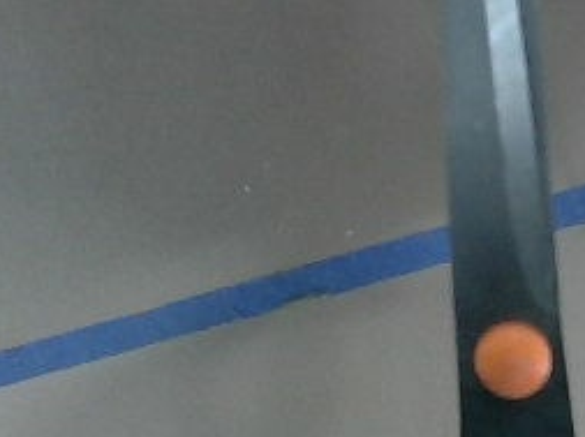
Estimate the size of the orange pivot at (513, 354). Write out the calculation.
Actual size ≈ 1.0 cm
Edge pixels: (513, 322), (513, 398)
Size in the image = 398 - 322 = 76 px
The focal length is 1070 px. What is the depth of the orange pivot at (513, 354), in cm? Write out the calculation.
Depth = focal length * actual size / size in the image = 1070 * 1.0 / 76 = 14.1 cm
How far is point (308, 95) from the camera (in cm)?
27.6
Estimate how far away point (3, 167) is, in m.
0.279
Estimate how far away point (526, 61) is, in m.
0.139
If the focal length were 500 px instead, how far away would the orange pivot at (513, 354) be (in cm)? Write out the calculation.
Depth = focal length * actual size / size in the image = 500 * 1.0 / 76 = 6.6 cm
